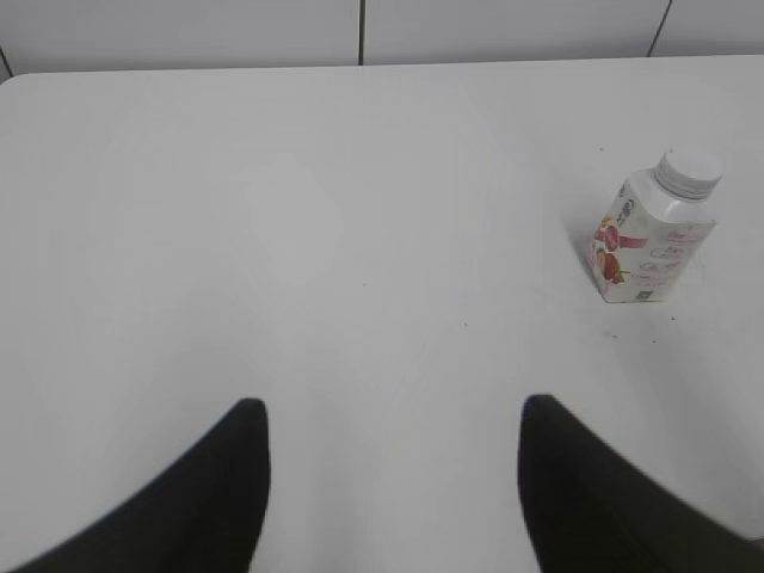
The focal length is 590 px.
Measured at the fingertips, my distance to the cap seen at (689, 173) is 0.327 meters.
